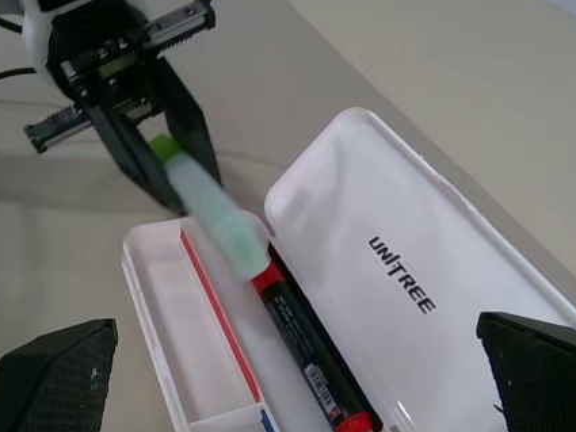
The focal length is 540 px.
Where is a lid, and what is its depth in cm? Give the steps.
Position in the image: (397, 264)
Edges: (345, 357), (483, 220)
Apparent size = √((483 − 345)² + (357 − 220)²) = 194 px
Real size ≈ 9.2 cm
Distance = focal length × real size / apparent size = 540 × 9.2 / 194 = 25.6 cm
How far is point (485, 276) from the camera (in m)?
0.236
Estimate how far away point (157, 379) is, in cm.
27.1
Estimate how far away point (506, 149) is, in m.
0.435
